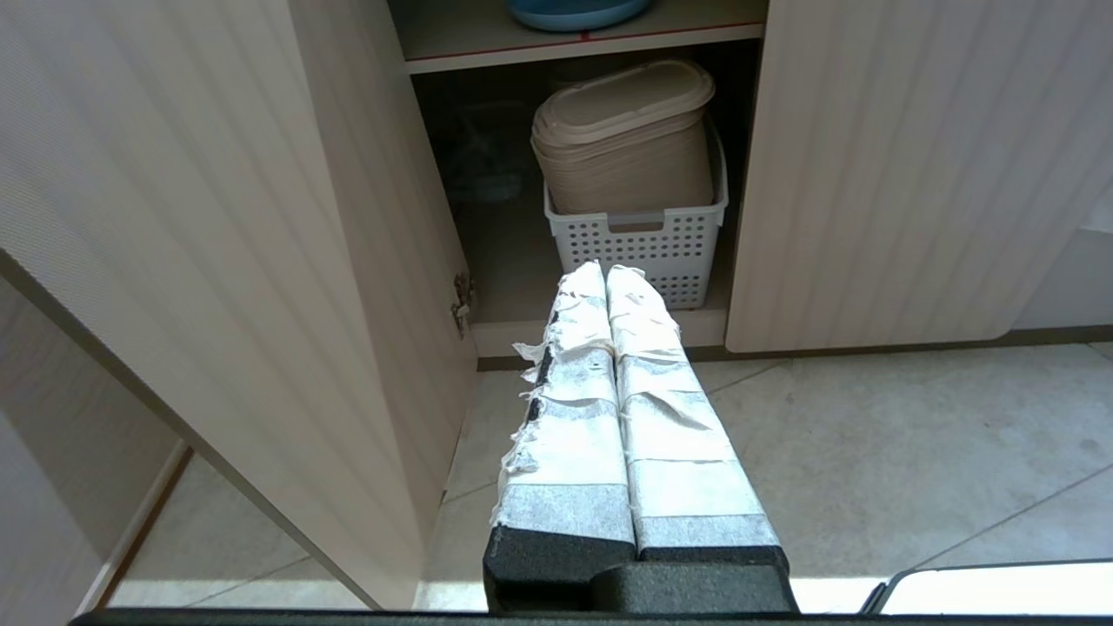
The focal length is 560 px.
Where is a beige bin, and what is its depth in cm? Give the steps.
Position in the image: (620, 140)
Opposite edges: (532, 140), (704, 134)
Apparent size = √((704 - 532)² + (140 - 134)²) = 172 px
True size ≈ 23.3 cm
Distance = focal length × true size / apparent size = 560 × 23.3 / 172 = 75.9 cm
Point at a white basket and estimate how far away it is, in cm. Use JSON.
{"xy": [666, 249], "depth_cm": 82.2}
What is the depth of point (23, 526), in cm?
67.3
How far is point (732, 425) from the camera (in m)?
0.84
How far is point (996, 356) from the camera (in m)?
0.86
